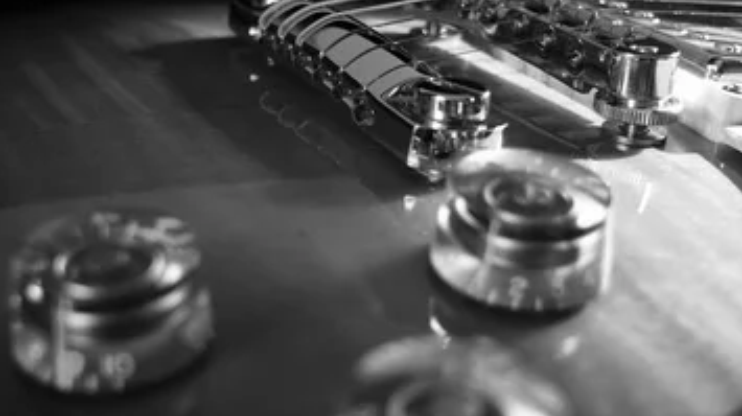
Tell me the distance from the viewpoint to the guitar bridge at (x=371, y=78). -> 29 centimetres, roughly.
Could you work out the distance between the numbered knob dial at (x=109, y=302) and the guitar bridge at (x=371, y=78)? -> Best guess: 10 centimetres.
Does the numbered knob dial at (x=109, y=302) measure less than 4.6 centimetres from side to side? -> Yes
